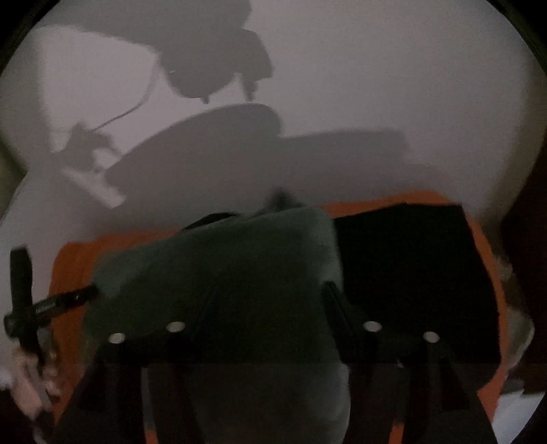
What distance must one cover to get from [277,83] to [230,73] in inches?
2.62

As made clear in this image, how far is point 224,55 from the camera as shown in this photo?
0.651ft

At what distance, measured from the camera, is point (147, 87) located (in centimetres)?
23.1

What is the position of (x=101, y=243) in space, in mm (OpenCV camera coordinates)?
(-700, 48, 640)

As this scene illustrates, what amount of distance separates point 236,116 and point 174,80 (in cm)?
11.9

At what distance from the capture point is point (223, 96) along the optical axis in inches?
10.02

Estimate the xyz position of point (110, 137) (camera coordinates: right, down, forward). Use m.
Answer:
(-0.341, -0.200, 0.307)

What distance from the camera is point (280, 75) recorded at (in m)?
0.224

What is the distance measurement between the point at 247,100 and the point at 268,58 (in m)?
0.074

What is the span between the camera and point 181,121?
0.956ft

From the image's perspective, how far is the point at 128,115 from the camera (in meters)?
0.271

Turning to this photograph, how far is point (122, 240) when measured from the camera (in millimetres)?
598

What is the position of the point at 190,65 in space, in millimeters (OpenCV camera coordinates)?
(-116, -235, 208)

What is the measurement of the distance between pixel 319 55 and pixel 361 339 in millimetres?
294

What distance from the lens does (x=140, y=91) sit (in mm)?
234

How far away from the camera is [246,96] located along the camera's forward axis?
10.02 inches
